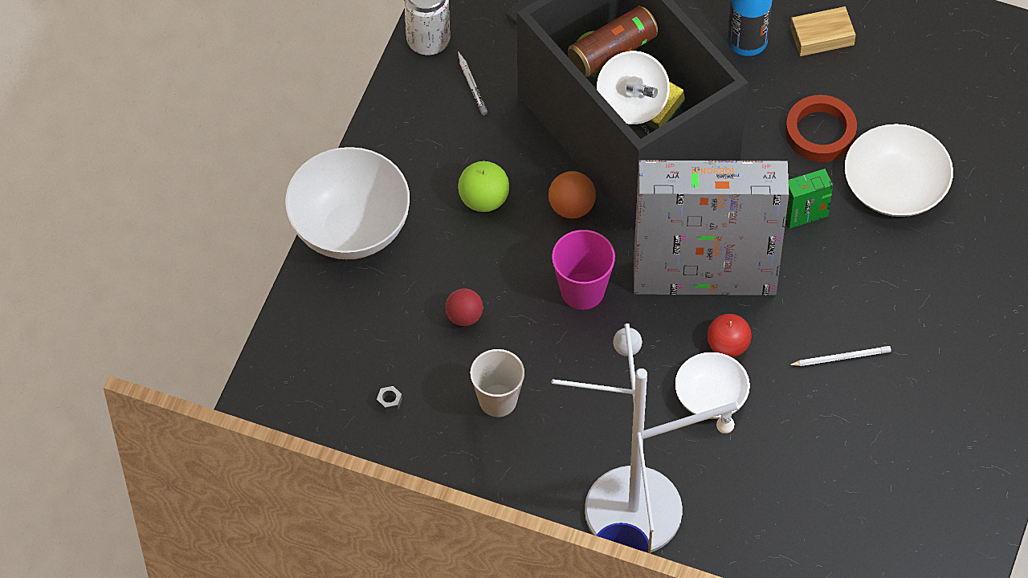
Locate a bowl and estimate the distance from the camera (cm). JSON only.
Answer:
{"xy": [619, 78], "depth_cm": 482.4}

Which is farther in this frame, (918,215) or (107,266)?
(107,266)

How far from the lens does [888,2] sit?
16.699 ft

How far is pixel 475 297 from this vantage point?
15.634 ft

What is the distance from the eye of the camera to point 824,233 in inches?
191.97

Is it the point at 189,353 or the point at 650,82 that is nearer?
the point at 650,82

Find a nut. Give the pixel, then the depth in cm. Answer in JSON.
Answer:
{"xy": [387, 393], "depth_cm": 473.2}

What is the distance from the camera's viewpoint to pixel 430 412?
15.503 ft

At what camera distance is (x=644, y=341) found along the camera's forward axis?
188.31 inches

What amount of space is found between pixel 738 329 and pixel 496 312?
36.2 cm

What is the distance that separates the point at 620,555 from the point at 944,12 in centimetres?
136.4

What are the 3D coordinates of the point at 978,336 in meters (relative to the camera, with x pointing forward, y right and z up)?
(4.784, 0.683, -0.070)

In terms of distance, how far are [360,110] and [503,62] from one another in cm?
23.8

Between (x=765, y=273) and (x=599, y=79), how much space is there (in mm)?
377

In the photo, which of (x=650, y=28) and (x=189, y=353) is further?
(x=189, y=353)

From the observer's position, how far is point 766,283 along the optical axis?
4793 millimetres

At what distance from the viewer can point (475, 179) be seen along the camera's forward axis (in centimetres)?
484.6

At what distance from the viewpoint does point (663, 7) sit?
4834mm

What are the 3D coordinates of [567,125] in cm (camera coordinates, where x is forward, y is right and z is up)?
(488.9, 8.0, 24.6)
